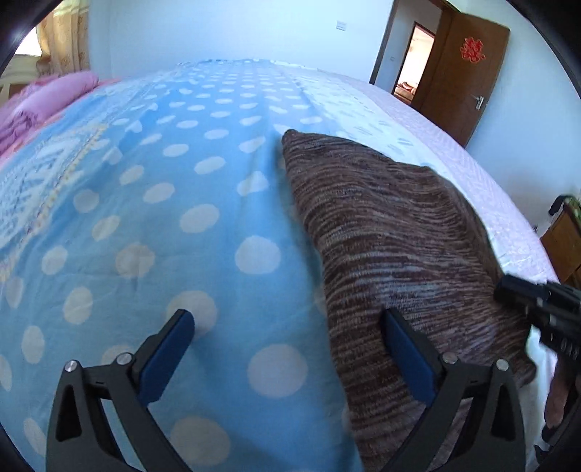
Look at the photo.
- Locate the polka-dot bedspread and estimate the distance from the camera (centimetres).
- column 153, row 204, 15.9 cm
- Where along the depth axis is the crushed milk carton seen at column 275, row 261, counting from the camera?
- Crushed milk carton not found
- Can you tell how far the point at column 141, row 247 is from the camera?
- 13.4 cm
